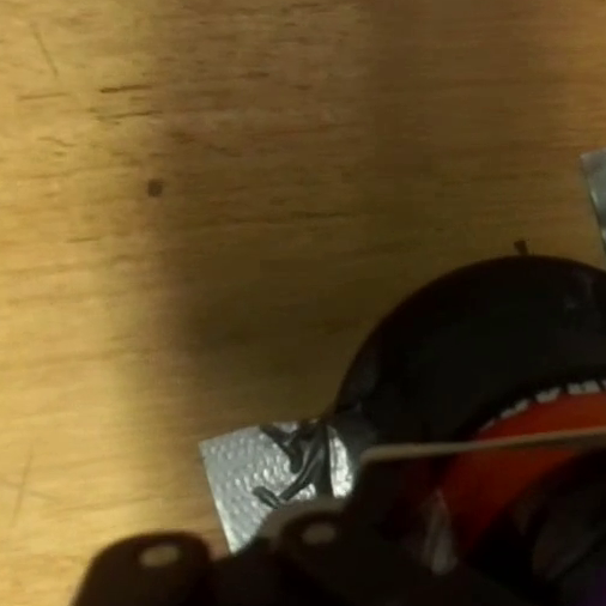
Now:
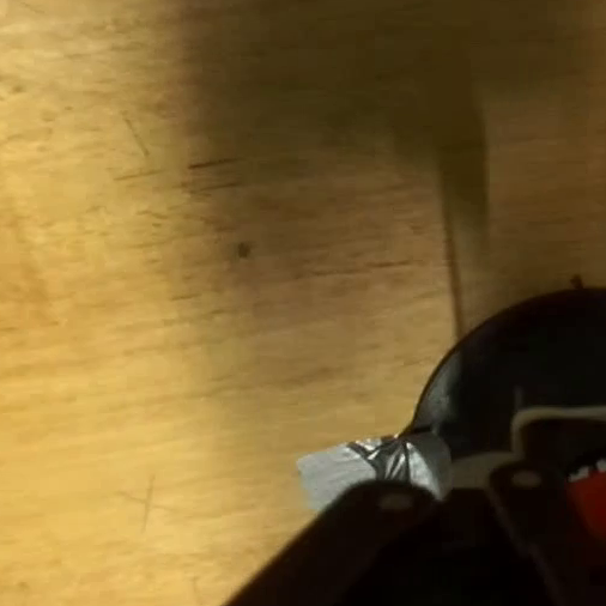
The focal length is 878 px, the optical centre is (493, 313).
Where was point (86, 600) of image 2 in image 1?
out of view
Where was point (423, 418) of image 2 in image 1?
[348, 396]
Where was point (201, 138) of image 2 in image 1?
[116, 59]
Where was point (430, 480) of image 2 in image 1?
[346, 474]
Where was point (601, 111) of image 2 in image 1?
[548, 59]
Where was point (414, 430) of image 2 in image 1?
[338, 409]
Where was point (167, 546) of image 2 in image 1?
[41, 545]
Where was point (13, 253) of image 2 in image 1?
out of view
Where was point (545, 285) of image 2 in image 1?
[487, 250]
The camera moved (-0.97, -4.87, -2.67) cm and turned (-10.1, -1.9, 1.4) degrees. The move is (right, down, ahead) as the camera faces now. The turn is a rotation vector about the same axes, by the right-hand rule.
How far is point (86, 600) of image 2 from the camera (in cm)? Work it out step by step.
Match in image 1: out of view, so can't triangulate
Depth ≈ 26.9 cm
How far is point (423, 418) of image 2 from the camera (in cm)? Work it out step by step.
Match in image 1: (348, 396)
Lens distortion: small
With the camera's turn undone = (348, 396) rotated by (10.1, 1.9, -1.4) degrees = (378, 244)
Disparity in y = 244 − 418 = -174 px
Pixels from centre = 244 − 313 = -69 px
Depth = (focal length × move down − pixels from centre × move ahead) ÷ disparity = (878 × (-4.87) − (-69) × (-2.67)) ÷ (-174) = (-4275.86 − 184.23) ÷ (-174) = -4460.09 ÷ (-174) = 25.6 cm
